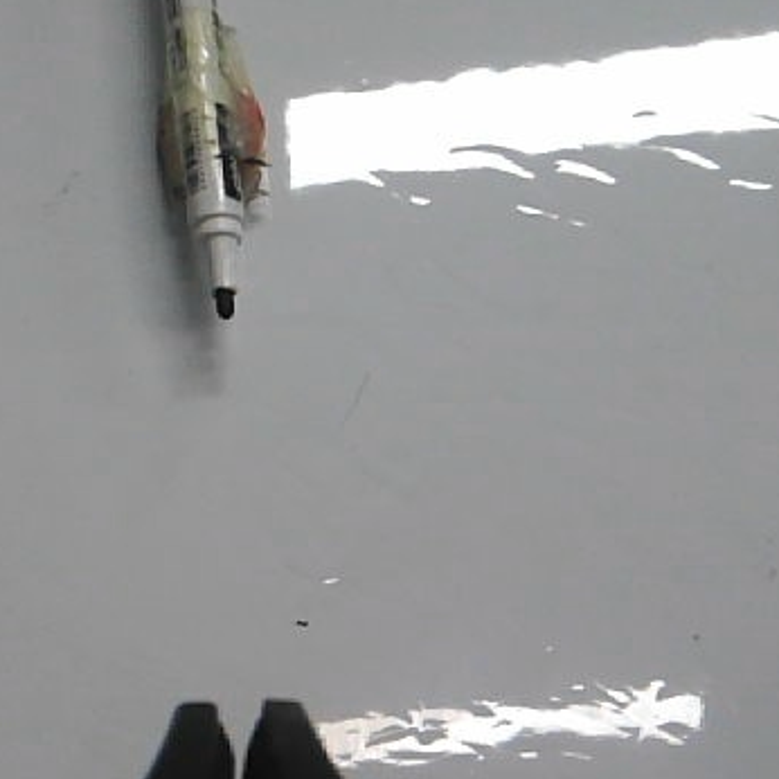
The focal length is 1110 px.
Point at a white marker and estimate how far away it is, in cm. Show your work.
Position in the image: (215, 129)
Opposite edges: (161, 146), (262, 142)
Size in the image = sqrt((262 - 161)^2 + (146 - 142)^2) = 101 px
Real size ≈ 2.8 cm
Depth = focal length * real size / size in the image = 1110 * 2.8 / 101 = 30.8 cm
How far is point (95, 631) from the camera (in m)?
0.28
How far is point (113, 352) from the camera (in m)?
0.30
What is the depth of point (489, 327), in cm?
30.0
